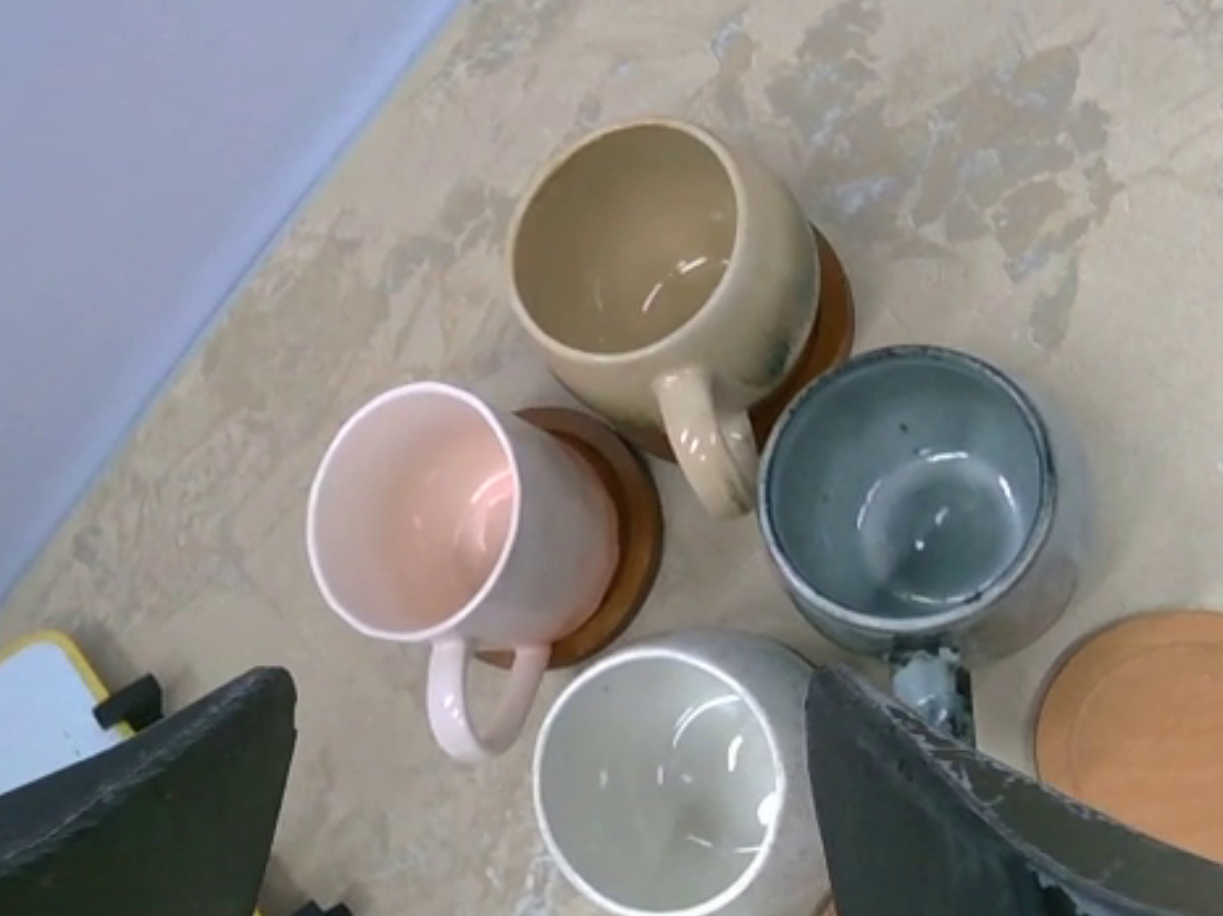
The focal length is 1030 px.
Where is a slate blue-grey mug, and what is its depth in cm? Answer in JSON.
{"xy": [921, 496], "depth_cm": 35.0}
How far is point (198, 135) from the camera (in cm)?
49.9
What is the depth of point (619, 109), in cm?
45.4
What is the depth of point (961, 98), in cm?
38.5
